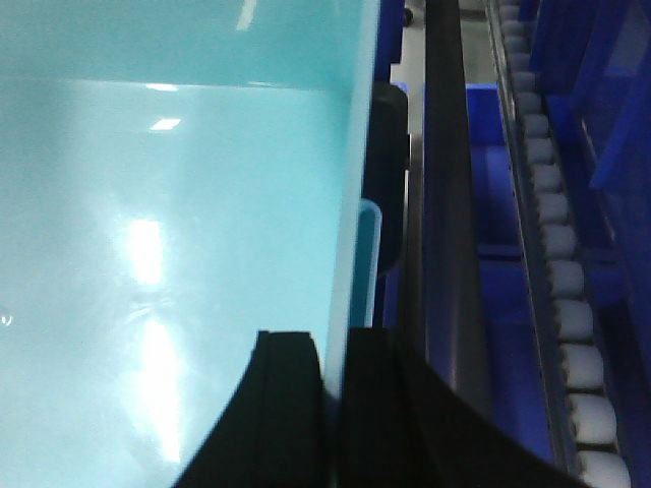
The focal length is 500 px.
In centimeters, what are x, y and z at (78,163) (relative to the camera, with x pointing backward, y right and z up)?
(-22.2, -10.8, 2.9)

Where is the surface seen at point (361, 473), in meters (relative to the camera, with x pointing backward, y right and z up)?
(-0.073, 0.005, -0.035)

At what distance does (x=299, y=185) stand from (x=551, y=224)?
0.969 ft

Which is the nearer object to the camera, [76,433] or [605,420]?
[76,433]

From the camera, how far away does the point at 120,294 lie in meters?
0.205

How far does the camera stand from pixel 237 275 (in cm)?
20.4

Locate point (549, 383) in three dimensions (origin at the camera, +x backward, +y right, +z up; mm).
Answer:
(-343, 152, -104)

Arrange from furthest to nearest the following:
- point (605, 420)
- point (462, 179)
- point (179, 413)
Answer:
point (462, 179) → point (605, 420) → point (179, 413)

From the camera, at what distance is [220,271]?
205mm

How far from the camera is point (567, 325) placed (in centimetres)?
36.9

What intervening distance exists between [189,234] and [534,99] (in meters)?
0.441

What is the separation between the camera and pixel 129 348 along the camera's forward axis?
0.656ft

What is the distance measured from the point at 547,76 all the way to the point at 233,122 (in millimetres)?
419

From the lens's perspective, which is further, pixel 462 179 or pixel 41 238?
pixel 462 179

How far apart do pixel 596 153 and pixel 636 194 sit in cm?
9.6

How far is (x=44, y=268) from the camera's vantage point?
213 mm

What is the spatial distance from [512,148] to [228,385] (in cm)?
39.7

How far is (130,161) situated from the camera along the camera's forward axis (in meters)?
0.220

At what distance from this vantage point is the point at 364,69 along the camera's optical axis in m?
0.128

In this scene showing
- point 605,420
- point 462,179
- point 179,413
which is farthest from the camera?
point 462,179

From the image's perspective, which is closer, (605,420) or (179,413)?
(179,413)

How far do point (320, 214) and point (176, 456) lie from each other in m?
0.107

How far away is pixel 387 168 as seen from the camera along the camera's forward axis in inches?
16.10
